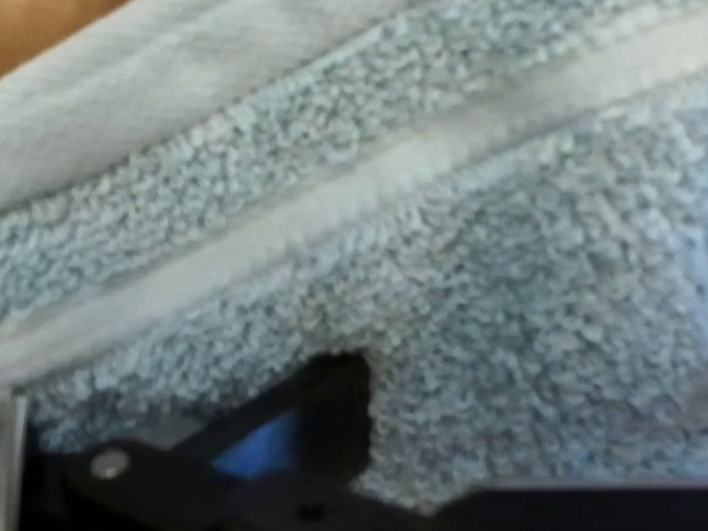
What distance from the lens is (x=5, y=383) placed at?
0.407 ft

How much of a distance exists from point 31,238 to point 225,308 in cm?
3.1

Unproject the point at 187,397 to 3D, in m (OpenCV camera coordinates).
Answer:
(-0.027, 0.021, 0.127)

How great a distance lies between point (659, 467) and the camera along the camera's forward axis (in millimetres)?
136

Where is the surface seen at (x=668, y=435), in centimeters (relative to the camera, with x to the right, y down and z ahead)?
(5.5, 3.0, 13.4)

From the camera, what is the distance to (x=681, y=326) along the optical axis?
0.125m

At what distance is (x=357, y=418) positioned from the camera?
0.408 ft

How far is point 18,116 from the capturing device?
0.374 ft

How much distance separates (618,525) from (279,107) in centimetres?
7.4

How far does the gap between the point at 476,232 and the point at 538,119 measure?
20 millimetres

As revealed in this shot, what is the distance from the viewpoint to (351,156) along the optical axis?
0.391 feet

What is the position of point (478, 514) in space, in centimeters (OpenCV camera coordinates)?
(1.4, 2.8, 8.7)

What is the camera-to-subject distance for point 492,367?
0.423ft

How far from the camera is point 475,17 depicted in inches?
4.48

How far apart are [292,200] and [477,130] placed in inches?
1.22

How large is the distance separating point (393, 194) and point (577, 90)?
33 mm

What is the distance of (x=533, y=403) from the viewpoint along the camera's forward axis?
0.130 metres

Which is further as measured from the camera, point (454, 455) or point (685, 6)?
point (454, 455)

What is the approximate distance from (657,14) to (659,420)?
6.8cm
